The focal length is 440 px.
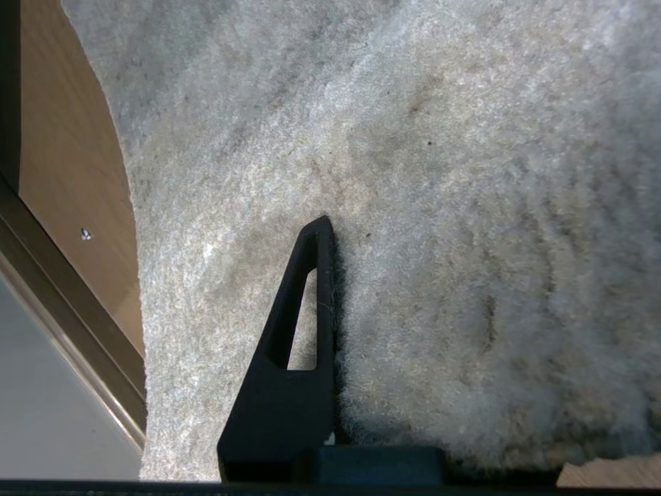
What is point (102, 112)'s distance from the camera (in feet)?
1.089

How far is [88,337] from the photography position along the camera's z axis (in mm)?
583

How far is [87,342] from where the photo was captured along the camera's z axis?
1.911ft

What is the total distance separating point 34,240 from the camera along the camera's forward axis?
57.3 cm
